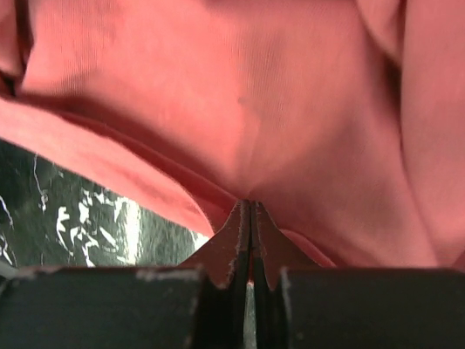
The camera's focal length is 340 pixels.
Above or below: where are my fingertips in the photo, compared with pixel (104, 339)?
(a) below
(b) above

b

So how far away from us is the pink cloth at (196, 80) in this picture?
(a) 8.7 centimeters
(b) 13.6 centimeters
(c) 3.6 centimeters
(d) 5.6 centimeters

b

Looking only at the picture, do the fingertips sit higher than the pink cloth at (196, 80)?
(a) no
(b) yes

a

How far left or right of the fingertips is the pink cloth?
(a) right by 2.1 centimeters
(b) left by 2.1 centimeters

b

